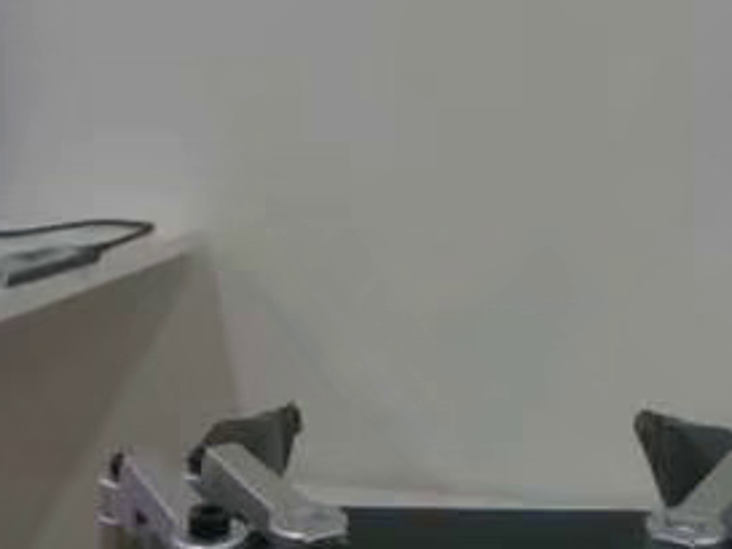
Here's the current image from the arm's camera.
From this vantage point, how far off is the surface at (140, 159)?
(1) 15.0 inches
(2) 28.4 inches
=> 2
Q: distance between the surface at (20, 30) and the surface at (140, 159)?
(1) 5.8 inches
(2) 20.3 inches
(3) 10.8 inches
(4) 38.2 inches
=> 1
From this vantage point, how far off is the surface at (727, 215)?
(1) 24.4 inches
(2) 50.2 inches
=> 1
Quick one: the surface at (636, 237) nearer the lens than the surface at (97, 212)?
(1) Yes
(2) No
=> 1
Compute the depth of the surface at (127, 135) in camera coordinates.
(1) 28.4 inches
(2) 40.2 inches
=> 1
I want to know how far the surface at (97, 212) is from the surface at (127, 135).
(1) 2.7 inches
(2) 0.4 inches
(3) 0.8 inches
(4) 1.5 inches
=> 1
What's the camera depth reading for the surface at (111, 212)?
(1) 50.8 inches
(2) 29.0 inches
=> 2
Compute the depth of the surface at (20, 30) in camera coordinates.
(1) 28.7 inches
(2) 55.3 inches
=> 1
